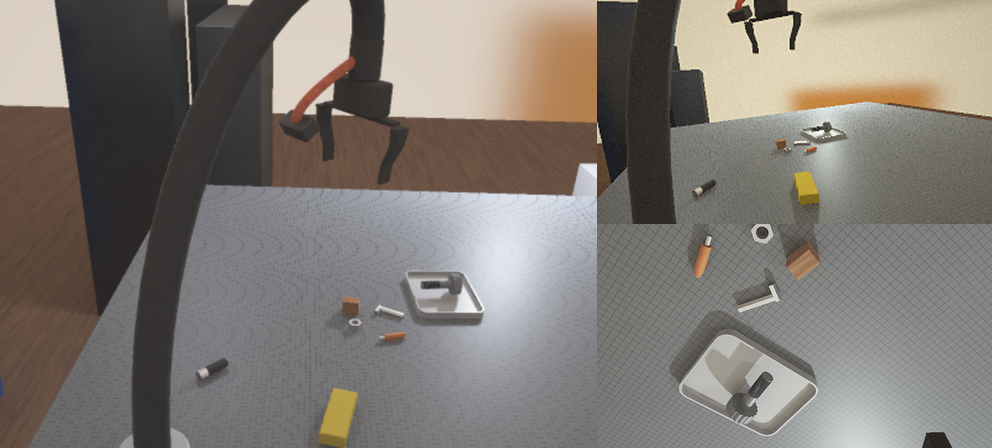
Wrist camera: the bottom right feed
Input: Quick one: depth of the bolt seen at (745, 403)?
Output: 43.7 centimetres
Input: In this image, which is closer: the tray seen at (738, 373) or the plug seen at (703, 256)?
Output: the plug
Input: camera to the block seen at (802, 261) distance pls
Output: 34.2 centimetres
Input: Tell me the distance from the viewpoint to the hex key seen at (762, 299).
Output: 38.4 centimetres
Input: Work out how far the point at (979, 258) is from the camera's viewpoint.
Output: 36.9 centimetres
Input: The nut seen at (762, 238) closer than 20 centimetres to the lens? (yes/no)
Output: no
